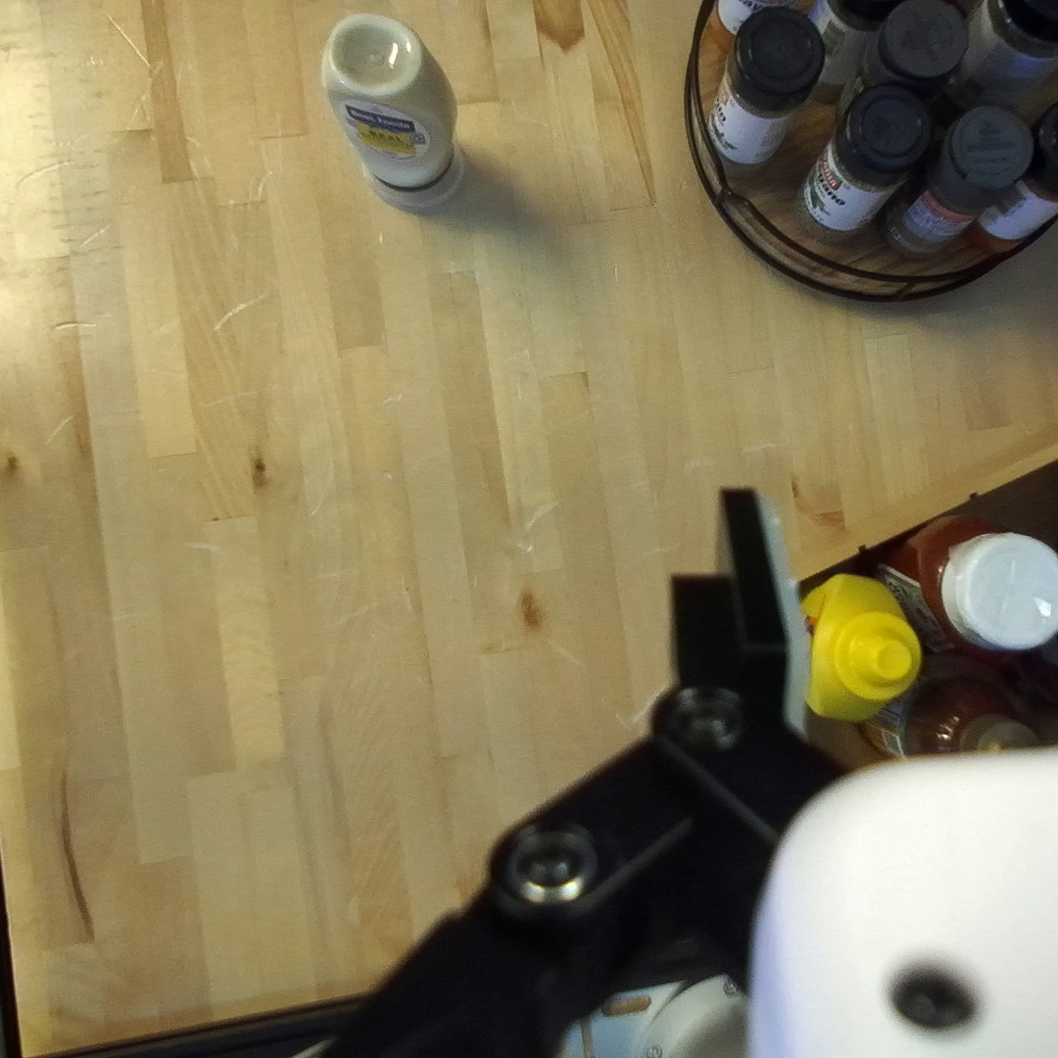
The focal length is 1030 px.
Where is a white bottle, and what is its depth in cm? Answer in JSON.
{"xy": [386, 82], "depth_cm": 47.9}
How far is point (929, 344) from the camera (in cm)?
62.5
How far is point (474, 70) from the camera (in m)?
0.611
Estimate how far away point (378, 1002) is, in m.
0.093
